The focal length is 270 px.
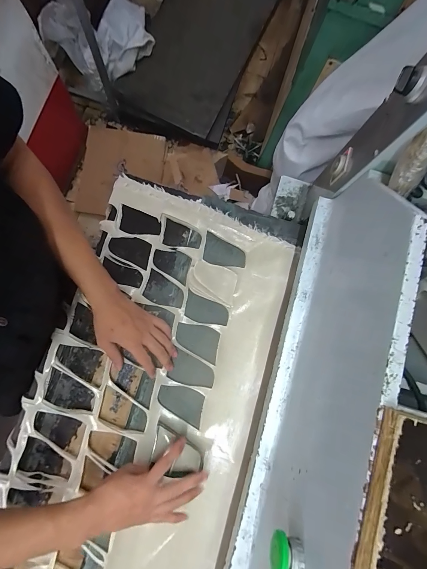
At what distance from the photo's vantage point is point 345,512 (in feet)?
1.50

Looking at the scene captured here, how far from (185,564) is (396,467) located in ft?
1.62

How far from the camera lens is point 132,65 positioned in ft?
5.70

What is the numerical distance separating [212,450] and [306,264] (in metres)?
0.38

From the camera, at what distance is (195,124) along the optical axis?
5.308ft

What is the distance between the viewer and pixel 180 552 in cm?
48.7

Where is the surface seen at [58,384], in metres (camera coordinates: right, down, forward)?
(-0.282, 0.183, 0.488)

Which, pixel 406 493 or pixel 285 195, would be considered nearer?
pixel 406 493

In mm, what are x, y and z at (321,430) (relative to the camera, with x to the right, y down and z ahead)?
(213, 290, 529)

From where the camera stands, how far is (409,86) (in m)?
0.31

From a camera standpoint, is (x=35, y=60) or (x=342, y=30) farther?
(x=35, y=60)

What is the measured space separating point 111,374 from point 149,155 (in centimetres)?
163.6

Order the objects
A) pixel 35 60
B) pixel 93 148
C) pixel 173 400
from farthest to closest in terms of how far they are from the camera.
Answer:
pixel 93 148 → pixel 35 60 → pixel 173 400

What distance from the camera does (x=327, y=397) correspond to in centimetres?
54.7

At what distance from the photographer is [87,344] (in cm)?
47.4

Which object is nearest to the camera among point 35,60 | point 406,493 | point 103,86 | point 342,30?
point 406,493

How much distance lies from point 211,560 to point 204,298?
459 mm

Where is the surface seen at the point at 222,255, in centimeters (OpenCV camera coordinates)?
(1.8, -6.0, 55.5)

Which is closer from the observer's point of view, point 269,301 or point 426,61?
point 426,61

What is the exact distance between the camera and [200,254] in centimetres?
54.1

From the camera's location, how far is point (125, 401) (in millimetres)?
496

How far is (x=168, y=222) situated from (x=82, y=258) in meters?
0.21

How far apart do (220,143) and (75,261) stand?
1665mm
